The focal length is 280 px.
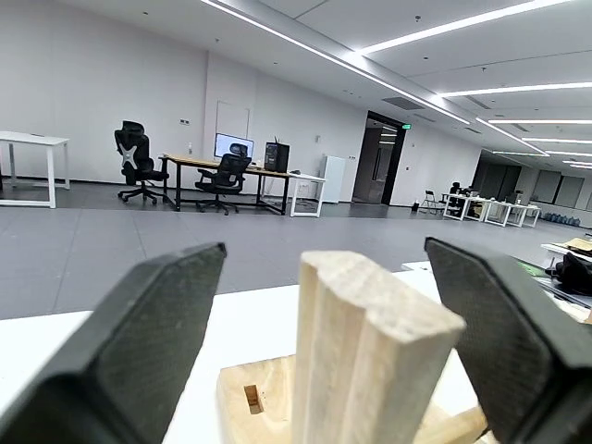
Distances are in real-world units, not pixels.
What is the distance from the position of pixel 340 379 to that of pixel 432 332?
0.038 meters

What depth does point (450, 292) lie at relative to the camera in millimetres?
82

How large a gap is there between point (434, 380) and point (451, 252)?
3.5cm

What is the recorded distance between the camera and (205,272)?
83 mm

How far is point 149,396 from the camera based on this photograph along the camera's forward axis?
60mm

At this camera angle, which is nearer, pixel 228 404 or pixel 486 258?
pixel 486 258

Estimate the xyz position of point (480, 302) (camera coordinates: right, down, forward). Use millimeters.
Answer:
(41, 16, 68)

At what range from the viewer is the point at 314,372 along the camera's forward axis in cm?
9.3

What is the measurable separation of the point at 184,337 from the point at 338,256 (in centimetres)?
6.2

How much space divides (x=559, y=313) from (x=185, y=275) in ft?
0.275

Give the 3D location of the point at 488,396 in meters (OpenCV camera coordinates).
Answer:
(0.042, 0.038, 0.066)

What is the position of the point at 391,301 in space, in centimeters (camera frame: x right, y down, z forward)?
(2.2, 1.7, 7.5)

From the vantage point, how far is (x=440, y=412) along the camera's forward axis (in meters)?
0.245

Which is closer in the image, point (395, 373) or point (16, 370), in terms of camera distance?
point (395, 373)

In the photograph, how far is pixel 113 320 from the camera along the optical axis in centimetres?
5.3

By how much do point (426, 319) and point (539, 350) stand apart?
0.020m

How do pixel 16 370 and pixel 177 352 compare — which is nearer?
pixel 177 352

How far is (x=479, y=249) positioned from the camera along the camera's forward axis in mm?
74

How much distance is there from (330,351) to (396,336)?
0.100 feet

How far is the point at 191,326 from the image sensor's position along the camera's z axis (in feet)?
0.248

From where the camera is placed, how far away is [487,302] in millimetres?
66

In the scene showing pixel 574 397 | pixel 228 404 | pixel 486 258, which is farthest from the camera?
pixel 228 404

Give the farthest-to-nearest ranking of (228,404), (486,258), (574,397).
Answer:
(228,404)
(486,258)
(574,397)
